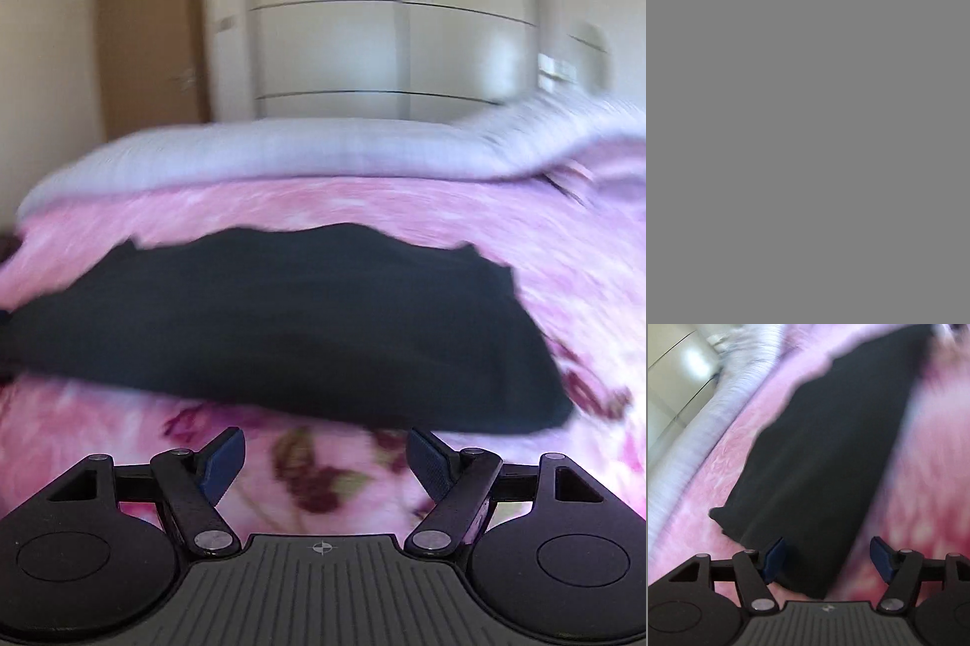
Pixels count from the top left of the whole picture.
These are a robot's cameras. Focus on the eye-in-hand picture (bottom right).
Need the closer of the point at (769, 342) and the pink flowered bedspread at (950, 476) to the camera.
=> the pink flowered bedspread at (950, 476)
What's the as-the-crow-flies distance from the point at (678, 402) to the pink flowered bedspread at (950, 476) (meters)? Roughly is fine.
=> 2.32 m
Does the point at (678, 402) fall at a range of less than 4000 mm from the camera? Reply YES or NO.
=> YES
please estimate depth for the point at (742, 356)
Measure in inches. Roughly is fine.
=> 44 in
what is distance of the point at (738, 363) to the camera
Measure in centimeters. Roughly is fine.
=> 114 cm
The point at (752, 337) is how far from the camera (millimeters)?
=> 1074 mm
